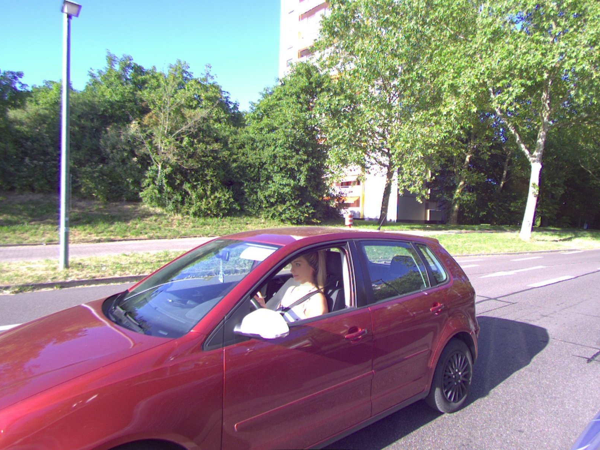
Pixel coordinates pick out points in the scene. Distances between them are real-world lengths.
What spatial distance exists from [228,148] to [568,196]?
150ft

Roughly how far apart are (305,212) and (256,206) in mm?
3106

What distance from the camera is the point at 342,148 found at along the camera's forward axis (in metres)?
22.0

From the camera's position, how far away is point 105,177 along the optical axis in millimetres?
19343

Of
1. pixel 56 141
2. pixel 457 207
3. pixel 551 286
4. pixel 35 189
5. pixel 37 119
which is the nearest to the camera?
pixel 551 286

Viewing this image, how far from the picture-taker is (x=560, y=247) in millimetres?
19649

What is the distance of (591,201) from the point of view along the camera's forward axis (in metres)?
46.9

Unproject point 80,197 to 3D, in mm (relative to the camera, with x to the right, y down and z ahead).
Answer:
(-10821, -1309, 18914)

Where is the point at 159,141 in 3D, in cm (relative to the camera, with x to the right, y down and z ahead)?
(-793, -454, 2145)

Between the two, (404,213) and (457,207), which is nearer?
(457,207)

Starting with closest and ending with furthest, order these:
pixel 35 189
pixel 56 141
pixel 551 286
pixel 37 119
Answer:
pixel 551 286 → pixel 35 189 → pixel 56 141 → pixel 37 119

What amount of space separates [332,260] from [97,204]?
1774cm

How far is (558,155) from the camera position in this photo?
4823 cm

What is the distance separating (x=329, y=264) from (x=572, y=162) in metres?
47.8

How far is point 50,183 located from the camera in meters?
18.7

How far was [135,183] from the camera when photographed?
65.2ft

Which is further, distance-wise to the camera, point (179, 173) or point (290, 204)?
point (290, 204)

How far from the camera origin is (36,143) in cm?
1861

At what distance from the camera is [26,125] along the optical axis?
20.7m

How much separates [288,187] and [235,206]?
323 centimetres

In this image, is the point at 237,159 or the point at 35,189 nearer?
the point at 35,189

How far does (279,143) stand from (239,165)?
2718 millimetres

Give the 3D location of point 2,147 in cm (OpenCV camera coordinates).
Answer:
(-1364, -342, 1772)
